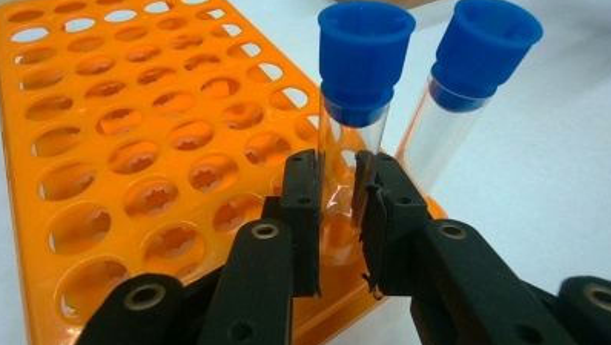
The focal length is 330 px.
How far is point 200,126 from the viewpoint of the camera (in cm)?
13.7

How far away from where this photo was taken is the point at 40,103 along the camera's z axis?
142 millimetres

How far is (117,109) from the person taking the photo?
141 millimetres

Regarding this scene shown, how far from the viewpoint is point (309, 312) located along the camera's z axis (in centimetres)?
8.9

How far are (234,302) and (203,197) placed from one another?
0.221 ft

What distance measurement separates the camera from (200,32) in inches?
7.10

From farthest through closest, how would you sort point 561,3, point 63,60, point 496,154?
1. point 561,3
2. point 496,154
3. point 63,60

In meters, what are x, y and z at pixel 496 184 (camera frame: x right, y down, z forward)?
(0.106, 0.007, 0.184)

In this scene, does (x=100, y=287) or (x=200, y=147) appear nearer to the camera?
(x=100, y=287)

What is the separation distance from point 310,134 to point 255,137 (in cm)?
2.3

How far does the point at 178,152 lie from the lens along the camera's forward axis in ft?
0.414

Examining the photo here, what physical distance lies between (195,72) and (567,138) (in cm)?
22.5

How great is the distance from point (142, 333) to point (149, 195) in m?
0.074

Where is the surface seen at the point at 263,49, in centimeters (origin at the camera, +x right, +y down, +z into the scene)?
(-2.2, -6.4, 17.3)

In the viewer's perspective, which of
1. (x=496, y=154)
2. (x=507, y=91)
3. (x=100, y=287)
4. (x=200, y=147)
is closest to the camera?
(x=100, y=287)

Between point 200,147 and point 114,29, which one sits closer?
point 200,147

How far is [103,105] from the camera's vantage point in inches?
5.57

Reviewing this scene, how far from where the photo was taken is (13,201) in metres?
0.112

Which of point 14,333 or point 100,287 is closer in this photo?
point 100,287

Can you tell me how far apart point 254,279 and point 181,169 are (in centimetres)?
7.6

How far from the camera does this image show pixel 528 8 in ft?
1.045

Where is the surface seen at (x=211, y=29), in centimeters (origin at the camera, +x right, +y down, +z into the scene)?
(-5.2, -7.9, 18.3)

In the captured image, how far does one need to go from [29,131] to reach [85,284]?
0.074m
